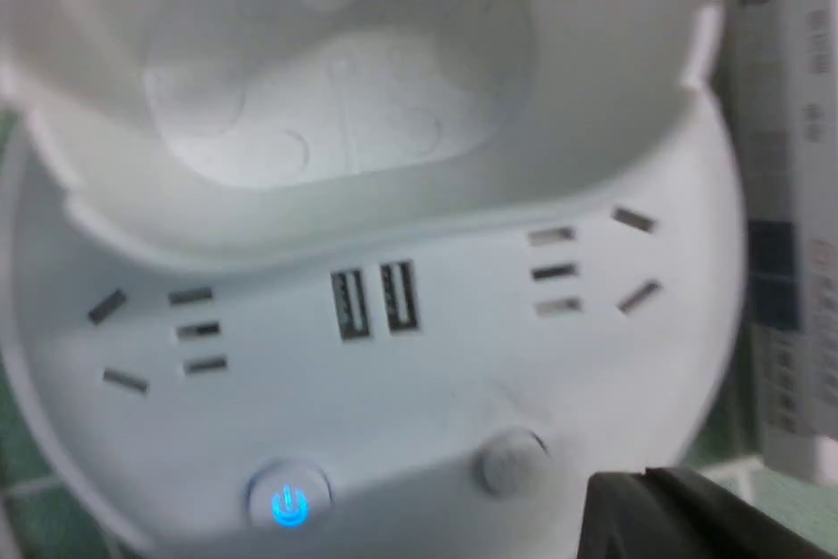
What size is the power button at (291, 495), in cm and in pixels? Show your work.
Real size ≈ 1.5 cm
Edge pixels: (249, 495), (330, 495)
Size in the image = 330 - 249 = 81 px
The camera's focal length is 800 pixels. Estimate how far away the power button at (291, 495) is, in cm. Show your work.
Depth = focal length × real size / size in the image = 800 × 1.5 / 81 = 14.8 cm
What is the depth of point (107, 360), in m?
0.141
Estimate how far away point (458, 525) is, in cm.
15.4
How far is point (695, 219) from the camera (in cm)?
14.3
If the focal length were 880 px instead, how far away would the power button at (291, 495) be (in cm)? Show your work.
Depth = focal length × real size / size in the image = 880 × 1.5 / 81 = 16.3 cm
